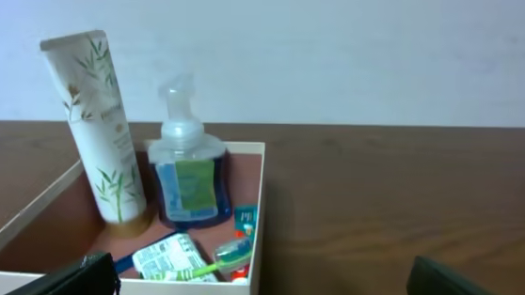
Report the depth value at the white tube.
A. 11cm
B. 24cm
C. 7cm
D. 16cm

B

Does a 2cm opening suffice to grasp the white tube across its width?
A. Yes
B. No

B

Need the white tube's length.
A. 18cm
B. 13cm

A

